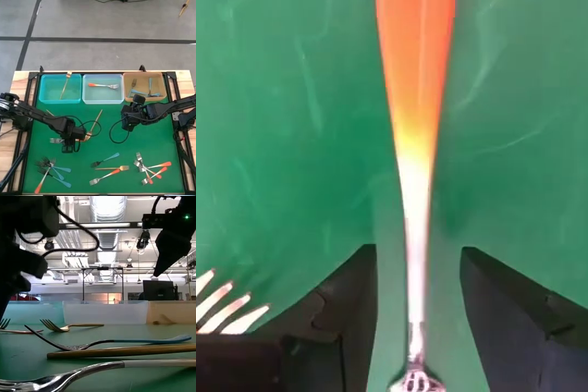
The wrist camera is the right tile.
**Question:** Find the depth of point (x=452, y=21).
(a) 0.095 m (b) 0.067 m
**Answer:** a

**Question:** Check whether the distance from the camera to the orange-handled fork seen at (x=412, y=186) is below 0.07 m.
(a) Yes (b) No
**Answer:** b

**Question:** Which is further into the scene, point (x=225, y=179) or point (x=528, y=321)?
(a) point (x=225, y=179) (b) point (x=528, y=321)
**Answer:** a

